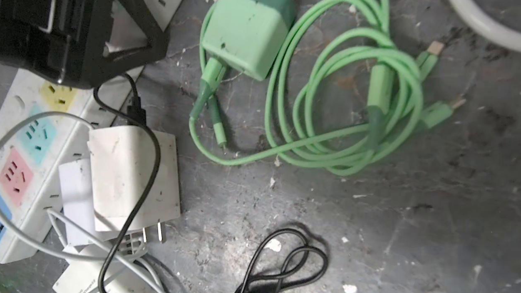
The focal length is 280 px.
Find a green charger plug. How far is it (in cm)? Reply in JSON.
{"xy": [247, 25], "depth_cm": 15.3}
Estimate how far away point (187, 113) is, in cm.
20.3
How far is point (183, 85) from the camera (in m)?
0.203
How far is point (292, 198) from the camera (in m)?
0.177
